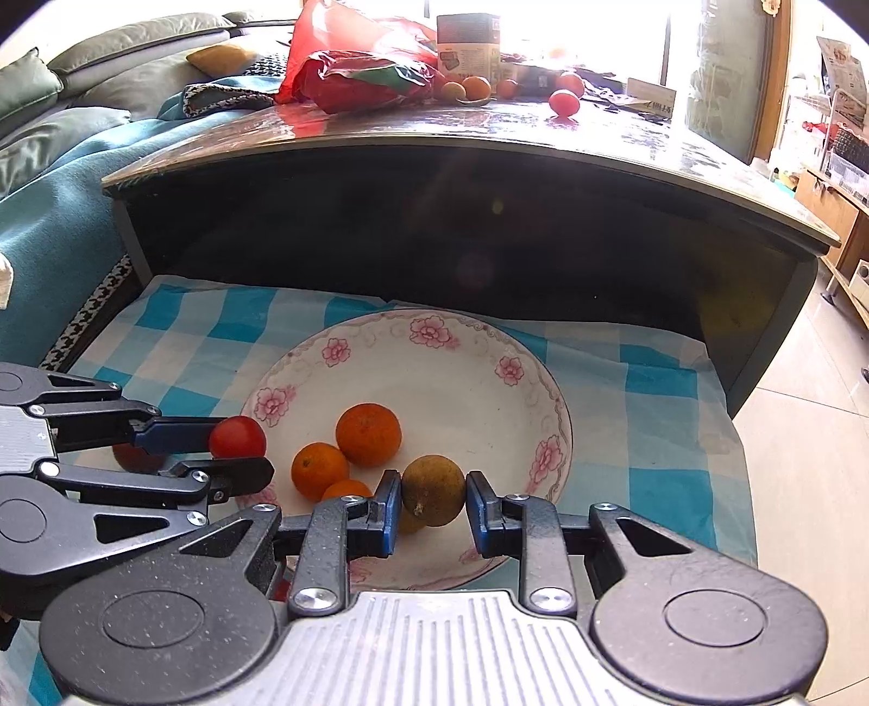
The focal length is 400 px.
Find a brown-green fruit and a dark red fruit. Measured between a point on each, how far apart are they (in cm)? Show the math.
Brown-green fruit: at (434, 489), depth ≈ 13.2 cm
Dark red fruit: at (135, 460), depth ≈ 20.3 cm
Offset in the image plane ≈ 19.3 cm
Depth offset = 20.3 − 13.2 = 7.1 cm
Distance = √(offset in the image plane² + depth offset²) = √(19.3² + 7.1²) = 20.6 cm
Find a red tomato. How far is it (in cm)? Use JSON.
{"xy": [238, 437], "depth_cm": 16.9}
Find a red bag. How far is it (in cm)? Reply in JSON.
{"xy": [352, 60], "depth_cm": 25.8}
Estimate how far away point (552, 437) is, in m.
0.199
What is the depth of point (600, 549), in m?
0.077
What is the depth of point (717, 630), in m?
0.040
